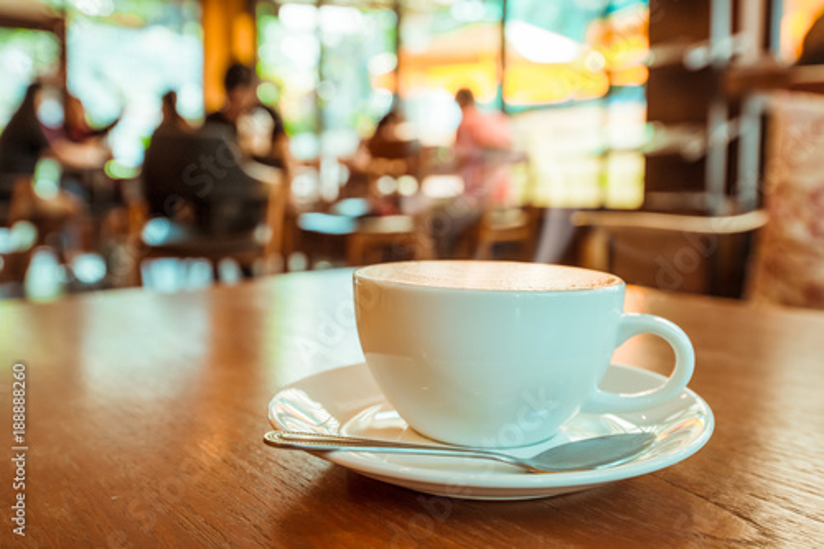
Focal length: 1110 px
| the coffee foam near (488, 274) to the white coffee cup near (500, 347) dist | 2.0 inches |
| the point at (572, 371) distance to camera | 14.9 inches |
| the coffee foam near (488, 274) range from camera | 16.2 inches |
